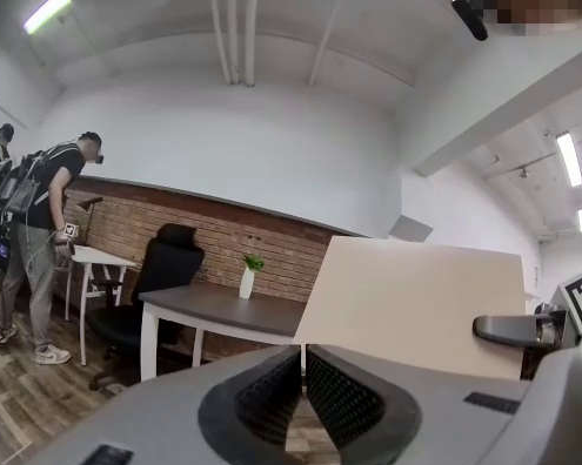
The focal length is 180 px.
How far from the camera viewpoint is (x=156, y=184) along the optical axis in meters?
1.378

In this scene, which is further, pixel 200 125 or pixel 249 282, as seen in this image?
pixel 200 125

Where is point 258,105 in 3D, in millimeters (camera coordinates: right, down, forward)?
(-355, -1343, 1683)

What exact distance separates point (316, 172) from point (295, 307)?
116.8cm

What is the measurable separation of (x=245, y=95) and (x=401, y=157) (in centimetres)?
177.8

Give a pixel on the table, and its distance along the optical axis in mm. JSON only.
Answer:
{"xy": [220, 309], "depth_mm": 712}

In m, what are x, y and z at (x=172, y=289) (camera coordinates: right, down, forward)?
(-0.647, 0.292, 0.838)

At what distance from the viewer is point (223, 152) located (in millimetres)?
1514

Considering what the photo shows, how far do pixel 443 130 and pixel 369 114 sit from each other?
3.277 ft

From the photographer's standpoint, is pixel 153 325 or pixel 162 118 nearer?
pixel 153 325

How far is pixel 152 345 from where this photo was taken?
0.579 m

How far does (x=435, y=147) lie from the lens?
1.201 m

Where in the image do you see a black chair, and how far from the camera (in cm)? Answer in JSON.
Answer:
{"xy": [168, 264], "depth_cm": 122.9}

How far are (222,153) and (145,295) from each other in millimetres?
1325

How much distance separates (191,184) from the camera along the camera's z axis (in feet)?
4.633

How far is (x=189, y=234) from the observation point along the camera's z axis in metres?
1.315

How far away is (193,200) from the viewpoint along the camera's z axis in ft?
4.993

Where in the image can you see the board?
(420, 307)

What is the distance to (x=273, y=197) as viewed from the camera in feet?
4.828
